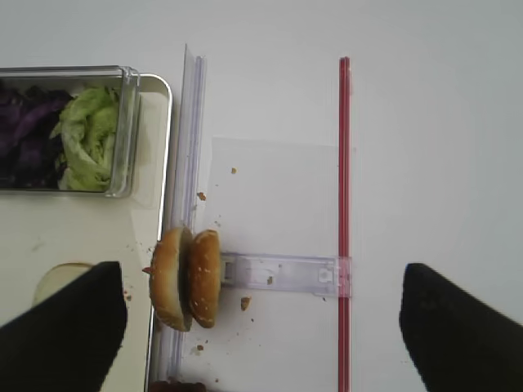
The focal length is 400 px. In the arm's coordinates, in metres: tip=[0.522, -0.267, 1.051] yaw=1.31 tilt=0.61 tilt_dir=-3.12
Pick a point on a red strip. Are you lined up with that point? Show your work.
Red strip: pixel (344, 302)
Going straight down, the gripper lands at: (315, 274)
Gap right in the image ≈ 0.028 m
Gap up in the image ≈ -0.027 m
Image right, in the arm's axes = (cos(yaw), sin(yaw)) = (cos(1.31), sin(1.31)) = (0.258, 0.966)
Image up, in the arm's axes = (-sin(yaw), cos(yaw)) = (-0.966, 0.258)
Move = gap right * image right + gap up * image up = 0.028 * (0.258, 0.966) + (-0.027) * (-0.966, 0.258) = (0.033, 0.020) m
Goal = tip + move = (0.522, -0.267) + (0.033, 0.020) = (0.555, -0.247) m
Distance to move = sqrt(0.033^2 + 0.020^2) = 0.039 m
Lined up (within 0.02 m)? 0.039 >= 0.02, so no
